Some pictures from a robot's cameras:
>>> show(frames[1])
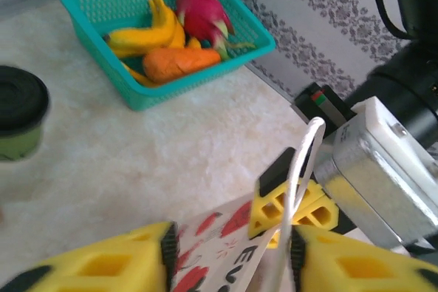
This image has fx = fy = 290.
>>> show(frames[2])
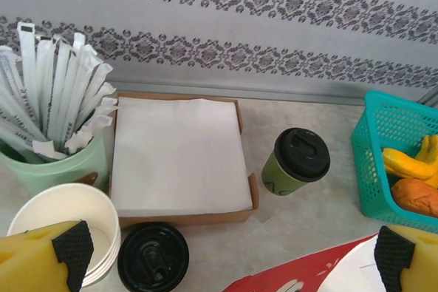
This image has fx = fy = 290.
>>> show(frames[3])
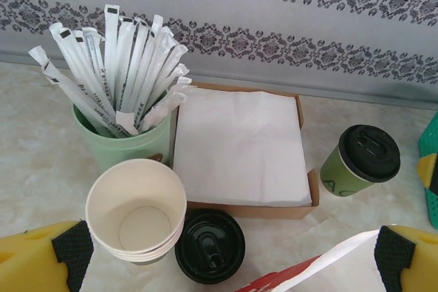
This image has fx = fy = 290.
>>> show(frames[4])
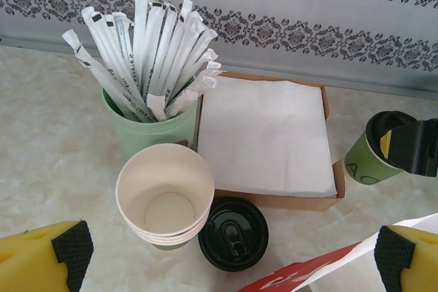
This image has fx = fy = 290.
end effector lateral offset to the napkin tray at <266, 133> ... 5 centimeters right.
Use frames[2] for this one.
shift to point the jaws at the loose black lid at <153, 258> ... 11 centimeters left, 25 centimeters down.
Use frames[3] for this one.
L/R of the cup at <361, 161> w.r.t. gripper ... Right.
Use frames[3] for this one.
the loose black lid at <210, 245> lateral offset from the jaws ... 3 centimeters left.
